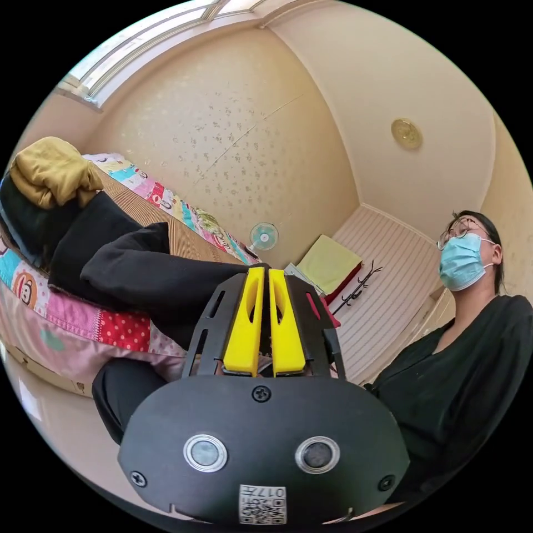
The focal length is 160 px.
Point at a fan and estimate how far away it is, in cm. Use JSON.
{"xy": [264, 237], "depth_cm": 192.3}
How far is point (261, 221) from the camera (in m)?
2.118
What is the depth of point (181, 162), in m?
1.204
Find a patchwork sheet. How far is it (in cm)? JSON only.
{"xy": [143, 182], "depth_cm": 89.3}
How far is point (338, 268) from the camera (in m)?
2.503
